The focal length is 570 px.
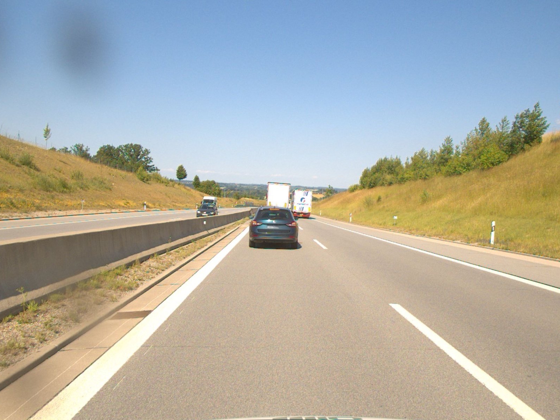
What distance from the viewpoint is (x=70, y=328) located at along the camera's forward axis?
6956 mm

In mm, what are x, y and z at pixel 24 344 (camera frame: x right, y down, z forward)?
(-2697, 1354, 6003)

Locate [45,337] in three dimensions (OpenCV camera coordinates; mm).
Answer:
(-2592, 1342, 6288)

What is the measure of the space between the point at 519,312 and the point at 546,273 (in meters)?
6.45

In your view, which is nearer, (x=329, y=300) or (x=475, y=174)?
(x=329, y=300)

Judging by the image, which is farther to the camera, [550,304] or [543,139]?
[543,139]

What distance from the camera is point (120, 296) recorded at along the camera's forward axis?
365 inches

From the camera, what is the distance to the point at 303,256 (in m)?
17.5

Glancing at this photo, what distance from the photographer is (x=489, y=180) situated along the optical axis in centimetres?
4700

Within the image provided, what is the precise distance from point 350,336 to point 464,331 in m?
1.51

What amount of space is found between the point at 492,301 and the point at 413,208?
4907 cm

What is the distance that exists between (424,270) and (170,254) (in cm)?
709

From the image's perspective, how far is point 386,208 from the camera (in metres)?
69.3

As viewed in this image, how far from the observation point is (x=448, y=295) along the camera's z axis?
10131mm

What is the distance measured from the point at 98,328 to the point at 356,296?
4.48 metres

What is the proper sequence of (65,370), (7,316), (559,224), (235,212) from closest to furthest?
(65,370) < (7,316) < (559,224) < (235,212)

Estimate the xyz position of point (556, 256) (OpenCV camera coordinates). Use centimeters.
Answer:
(974, 155, 1980)

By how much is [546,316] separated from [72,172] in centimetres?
7343

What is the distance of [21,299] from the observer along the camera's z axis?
23.8 ft

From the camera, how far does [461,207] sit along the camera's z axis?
42.1 meters

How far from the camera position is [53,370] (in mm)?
5387

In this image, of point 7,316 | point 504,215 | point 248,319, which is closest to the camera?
point 7,316

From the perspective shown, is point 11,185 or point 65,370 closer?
point 65,370
